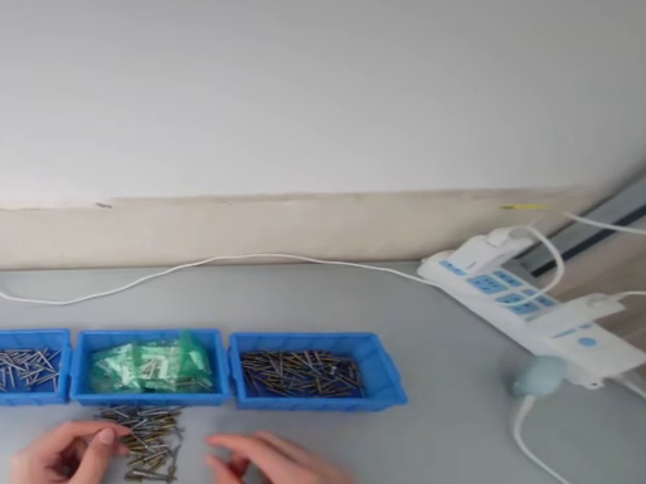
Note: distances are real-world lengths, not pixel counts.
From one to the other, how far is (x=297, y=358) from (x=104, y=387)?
20.5 centimetres

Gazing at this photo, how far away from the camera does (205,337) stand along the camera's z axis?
1.247 ft

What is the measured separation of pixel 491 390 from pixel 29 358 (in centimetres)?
48.6

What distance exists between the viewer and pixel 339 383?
0.417 meters

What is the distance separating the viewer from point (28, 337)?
315 mm

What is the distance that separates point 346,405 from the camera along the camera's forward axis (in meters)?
0.378

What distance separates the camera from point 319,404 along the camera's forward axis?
0.367 metres

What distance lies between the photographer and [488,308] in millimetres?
568

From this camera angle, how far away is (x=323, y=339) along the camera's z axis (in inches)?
16.78

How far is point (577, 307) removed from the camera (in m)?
0.533

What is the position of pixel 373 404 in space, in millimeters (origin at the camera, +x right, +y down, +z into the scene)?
(52, 195, 384)

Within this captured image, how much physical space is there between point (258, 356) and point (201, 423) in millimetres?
113

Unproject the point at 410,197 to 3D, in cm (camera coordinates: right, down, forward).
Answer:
(8.8, -6.0, 57.4)

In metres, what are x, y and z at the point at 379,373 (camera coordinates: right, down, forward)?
(0.058, 0.168, 0.416)

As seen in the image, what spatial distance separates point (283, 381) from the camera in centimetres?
39.6
